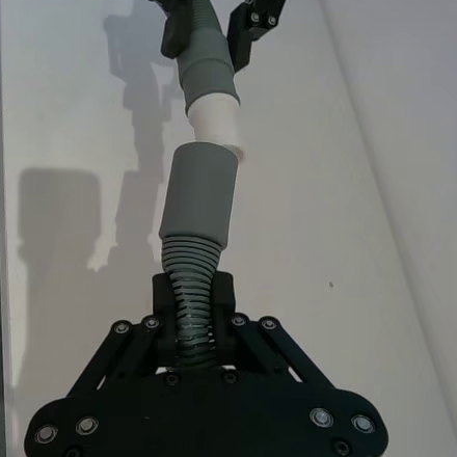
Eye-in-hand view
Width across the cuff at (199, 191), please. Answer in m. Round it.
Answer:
0.03
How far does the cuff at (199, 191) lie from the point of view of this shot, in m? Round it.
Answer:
0.17
